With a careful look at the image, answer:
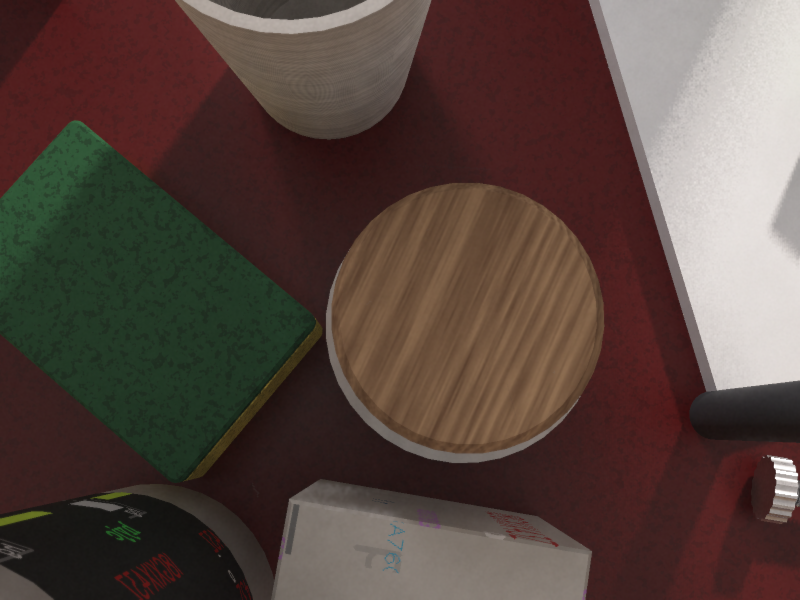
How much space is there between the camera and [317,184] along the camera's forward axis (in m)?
0.30

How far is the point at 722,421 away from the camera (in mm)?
264

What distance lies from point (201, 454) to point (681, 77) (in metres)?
0.18

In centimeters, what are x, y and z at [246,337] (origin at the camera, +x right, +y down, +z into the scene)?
(-4.3, 1.0, 26.6)

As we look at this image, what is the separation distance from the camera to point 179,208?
0.27 m

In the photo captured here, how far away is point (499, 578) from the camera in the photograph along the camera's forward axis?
0.674 ft

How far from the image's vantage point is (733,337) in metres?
0.29

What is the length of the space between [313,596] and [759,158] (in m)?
0.19

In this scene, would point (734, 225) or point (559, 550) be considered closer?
point (559, 550)

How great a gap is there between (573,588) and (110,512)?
10.2cm

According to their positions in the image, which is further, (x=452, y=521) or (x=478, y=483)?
(x=478, y=483)

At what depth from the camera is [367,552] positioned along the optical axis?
0.676 feet

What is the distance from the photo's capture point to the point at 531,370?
201mm

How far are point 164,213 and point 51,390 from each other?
7.0 cm

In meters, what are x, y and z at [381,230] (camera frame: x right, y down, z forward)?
(-0.004, -0.015, 0.205)

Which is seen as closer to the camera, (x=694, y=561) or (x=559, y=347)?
(x=559, y=347)

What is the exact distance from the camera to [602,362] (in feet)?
0.97
